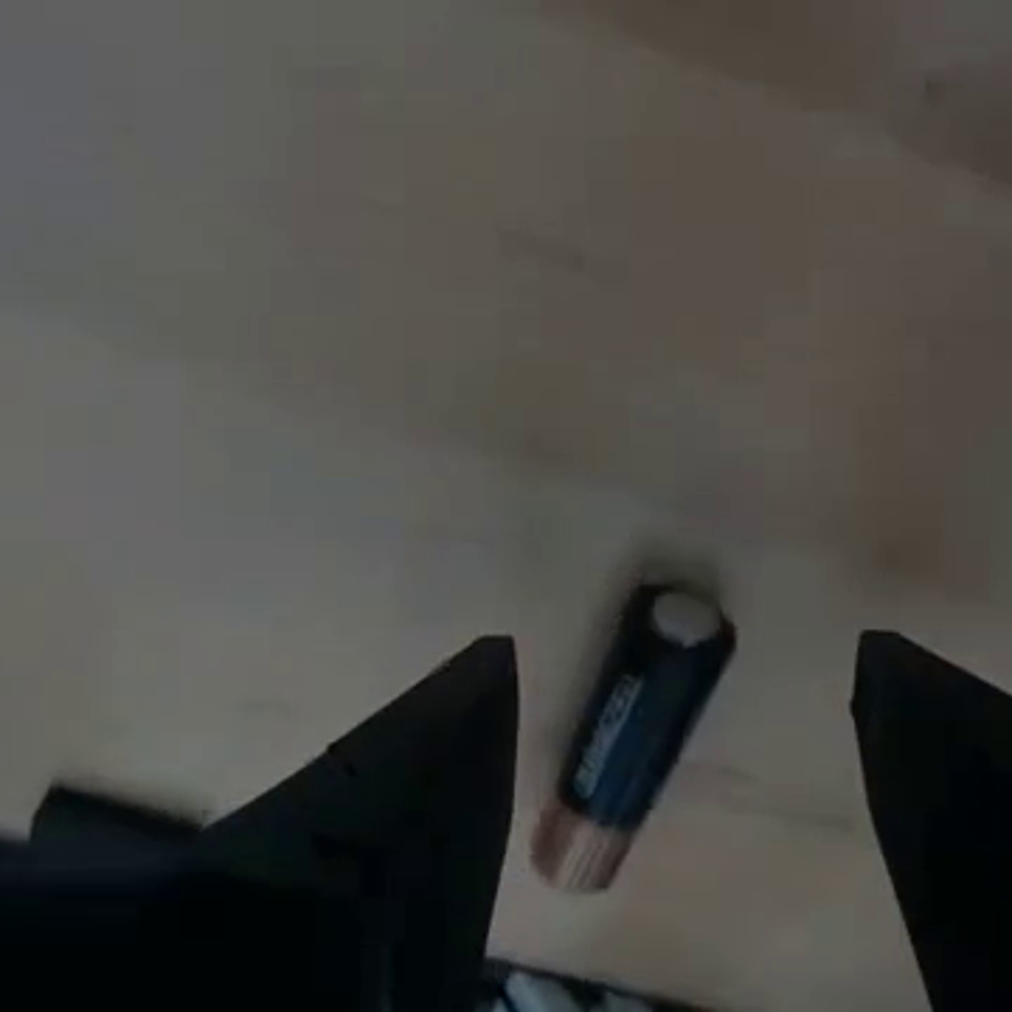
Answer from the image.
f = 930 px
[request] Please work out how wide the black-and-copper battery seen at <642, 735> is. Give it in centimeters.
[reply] 1.4 centimeters
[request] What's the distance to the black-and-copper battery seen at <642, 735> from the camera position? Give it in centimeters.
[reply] 11.8 centimeters
